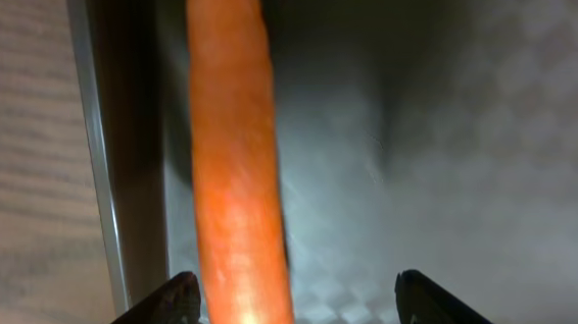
From the lens, the point at <507, 274> is about 14.5 centimeters away.
The distance of the point at <12, 55> from the point at <4, 272> is about 8.3 centimeters.
Relative to the camera, the point at <12, 55> sits at a depth of 9.0 centimeters.
